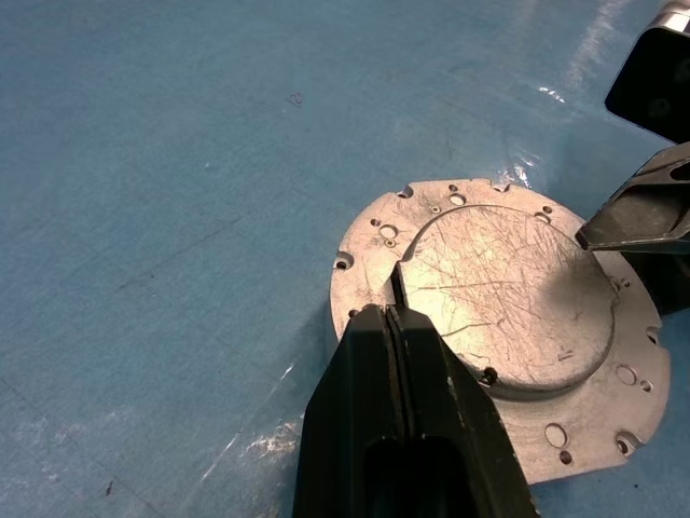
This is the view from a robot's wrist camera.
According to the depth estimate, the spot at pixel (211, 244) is 161 mm from the camera.
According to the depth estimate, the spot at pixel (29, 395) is 122 mm from the camera.
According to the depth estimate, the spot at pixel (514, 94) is 249 mm from the camera.
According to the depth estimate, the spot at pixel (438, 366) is 72 mm from the camera.
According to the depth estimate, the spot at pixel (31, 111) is 189 mm from the camera.
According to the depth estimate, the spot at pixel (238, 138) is 195 mm from the camera.
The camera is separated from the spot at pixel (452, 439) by 59 mm.
